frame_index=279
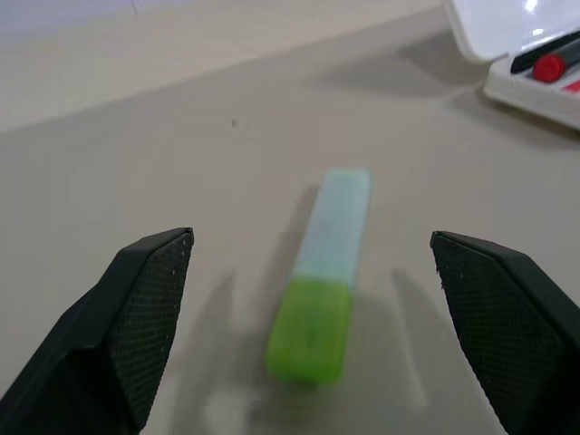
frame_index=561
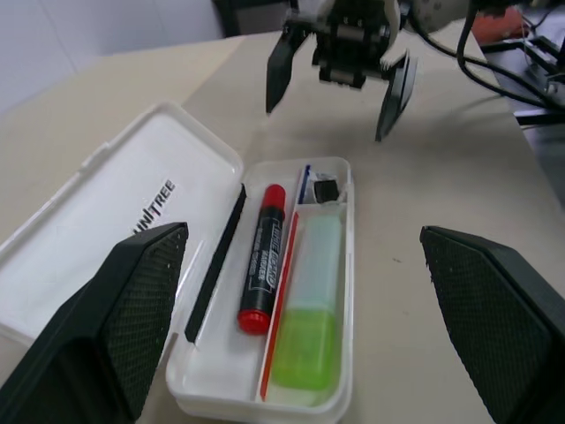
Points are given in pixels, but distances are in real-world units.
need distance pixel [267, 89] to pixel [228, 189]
3.5 in
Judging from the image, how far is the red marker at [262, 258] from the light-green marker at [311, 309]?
2.0 in
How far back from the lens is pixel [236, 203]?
11.4 in
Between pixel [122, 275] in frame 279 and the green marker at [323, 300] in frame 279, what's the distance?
2.9 in
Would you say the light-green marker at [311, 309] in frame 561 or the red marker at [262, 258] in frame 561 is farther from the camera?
the red marker
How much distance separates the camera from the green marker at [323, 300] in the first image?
5.0 in
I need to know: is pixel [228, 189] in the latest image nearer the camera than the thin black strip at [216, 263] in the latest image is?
no
